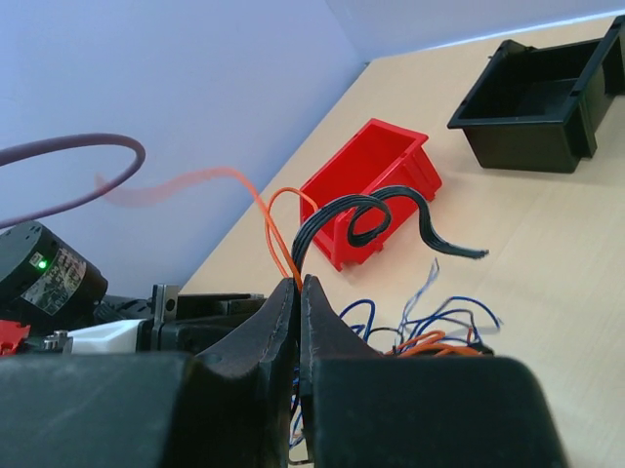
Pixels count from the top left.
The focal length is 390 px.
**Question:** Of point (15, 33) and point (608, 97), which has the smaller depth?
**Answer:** point (608, 97)

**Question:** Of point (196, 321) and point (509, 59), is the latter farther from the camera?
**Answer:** yes

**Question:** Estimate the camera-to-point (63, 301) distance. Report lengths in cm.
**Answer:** roughly 22.2 cm

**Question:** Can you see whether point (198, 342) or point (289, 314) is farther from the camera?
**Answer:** point (198, 342)

